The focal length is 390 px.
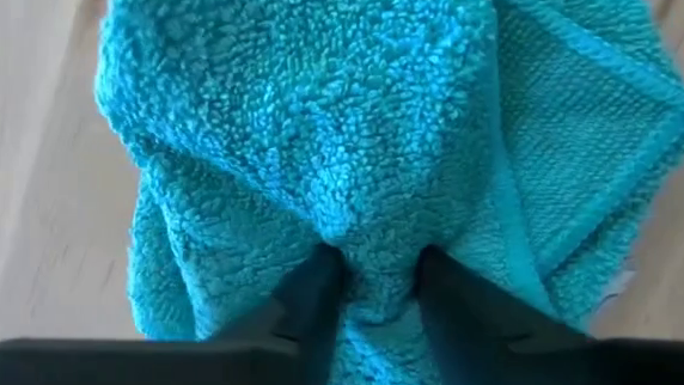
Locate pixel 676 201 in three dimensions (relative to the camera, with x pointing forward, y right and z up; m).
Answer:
(0.090, 0.080, -0.002)

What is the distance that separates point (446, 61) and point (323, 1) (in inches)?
1.18

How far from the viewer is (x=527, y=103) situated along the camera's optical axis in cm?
9.5

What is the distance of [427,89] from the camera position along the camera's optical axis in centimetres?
8.7

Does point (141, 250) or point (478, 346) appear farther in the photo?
point (141, 250)

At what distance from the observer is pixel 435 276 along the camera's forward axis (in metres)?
0.087

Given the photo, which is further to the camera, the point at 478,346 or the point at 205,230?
the point at 205,230

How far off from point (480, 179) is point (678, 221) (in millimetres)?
48

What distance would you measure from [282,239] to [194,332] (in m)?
0.039

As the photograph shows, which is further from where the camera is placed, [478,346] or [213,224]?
[213,224]

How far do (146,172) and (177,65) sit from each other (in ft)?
0.091

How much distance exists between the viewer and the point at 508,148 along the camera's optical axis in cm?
9.7

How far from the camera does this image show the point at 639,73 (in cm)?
8.7

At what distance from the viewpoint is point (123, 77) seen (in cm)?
8.6

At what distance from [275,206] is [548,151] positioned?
2.75 inches

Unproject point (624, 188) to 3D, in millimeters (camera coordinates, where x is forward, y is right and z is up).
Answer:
(92, 69, 1)

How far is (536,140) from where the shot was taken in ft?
0.314

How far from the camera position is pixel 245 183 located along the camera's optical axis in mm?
98

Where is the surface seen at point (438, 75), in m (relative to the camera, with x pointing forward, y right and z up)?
(0.086, 0.021, 0.026)

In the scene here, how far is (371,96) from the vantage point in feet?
0.289

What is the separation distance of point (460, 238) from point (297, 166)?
1.81 inches
